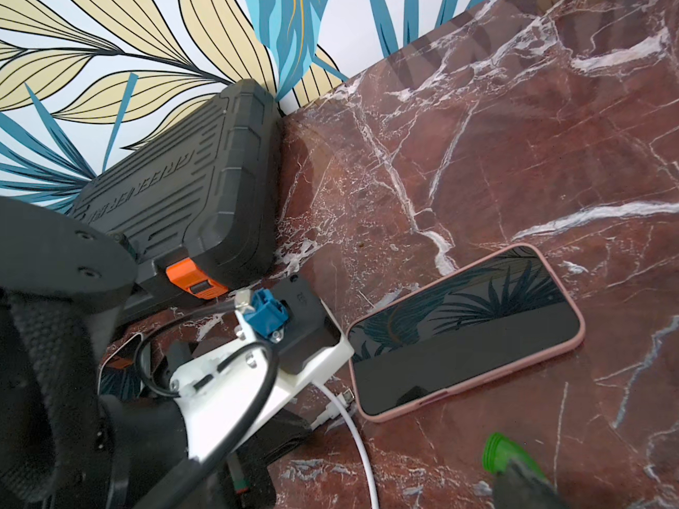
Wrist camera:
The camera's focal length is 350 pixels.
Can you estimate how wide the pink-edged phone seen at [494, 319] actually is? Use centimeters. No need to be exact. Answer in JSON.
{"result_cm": 8}
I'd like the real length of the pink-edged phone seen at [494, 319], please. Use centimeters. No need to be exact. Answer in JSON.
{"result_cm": 15}
